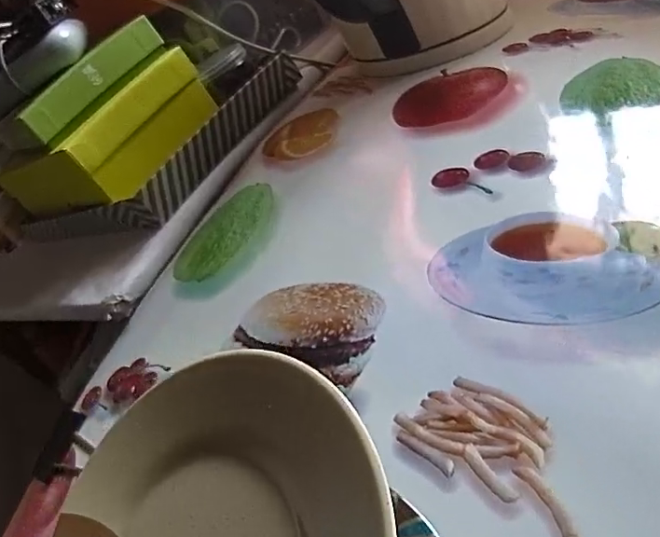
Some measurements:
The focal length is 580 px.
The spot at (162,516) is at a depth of 16.8 cm.
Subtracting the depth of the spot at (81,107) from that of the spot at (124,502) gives -29.0 cm.
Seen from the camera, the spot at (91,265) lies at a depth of 49.6 cm.
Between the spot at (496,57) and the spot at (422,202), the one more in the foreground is the spot at (422,202).
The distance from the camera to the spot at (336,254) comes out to 30.4 cm.
